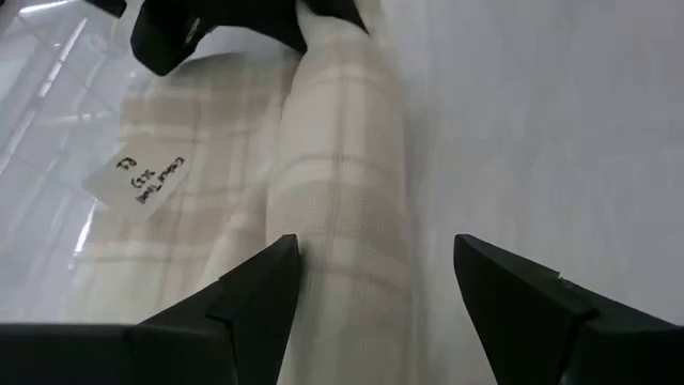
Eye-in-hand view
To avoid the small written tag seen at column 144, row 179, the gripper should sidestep right.
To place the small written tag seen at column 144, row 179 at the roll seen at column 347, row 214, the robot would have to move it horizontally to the right in the image.
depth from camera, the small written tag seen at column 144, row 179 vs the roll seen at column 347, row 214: farther
